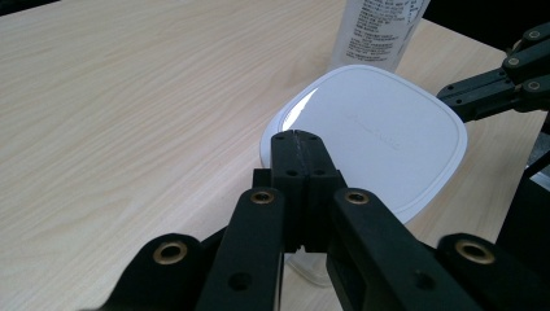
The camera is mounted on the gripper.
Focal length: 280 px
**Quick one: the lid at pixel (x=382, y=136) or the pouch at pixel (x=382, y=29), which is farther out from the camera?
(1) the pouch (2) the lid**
(1)

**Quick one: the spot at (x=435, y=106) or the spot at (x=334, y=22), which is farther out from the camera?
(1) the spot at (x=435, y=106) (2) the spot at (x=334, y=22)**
(2)

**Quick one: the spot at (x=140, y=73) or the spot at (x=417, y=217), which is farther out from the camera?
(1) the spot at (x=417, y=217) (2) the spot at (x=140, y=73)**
(2)

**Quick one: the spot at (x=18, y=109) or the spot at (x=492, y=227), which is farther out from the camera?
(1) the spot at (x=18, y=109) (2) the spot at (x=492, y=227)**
(1)

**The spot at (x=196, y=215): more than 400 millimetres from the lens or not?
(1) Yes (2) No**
(2)

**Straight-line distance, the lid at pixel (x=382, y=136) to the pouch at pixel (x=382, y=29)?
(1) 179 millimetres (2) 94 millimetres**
(1)

